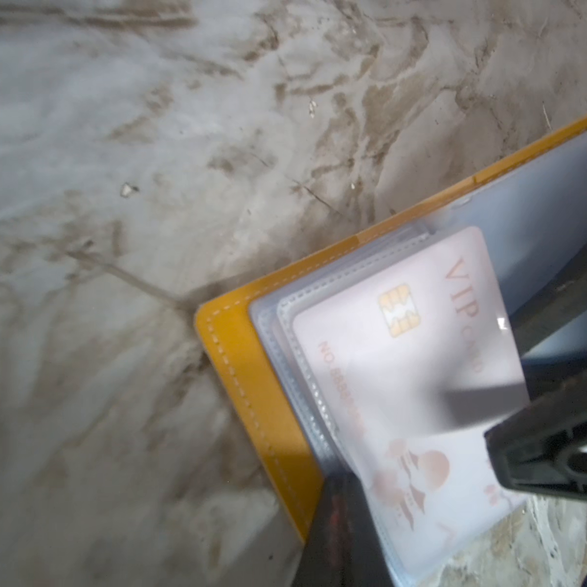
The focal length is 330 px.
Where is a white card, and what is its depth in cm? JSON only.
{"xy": [407, 343], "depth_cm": 8.7}
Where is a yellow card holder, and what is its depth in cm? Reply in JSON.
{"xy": [227, 333], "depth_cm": 8.6}
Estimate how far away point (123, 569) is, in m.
0.076
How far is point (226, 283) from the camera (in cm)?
9.4
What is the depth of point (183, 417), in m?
0.085
